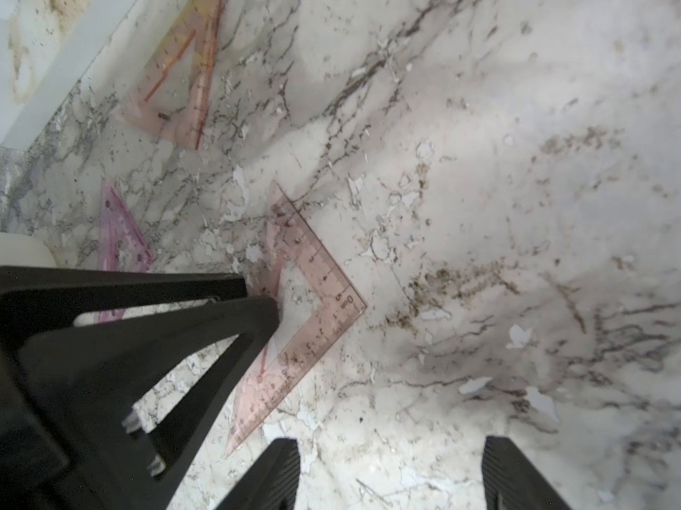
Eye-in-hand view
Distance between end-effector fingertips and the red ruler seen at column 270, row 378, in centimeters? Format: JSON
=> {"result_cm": 8.1}
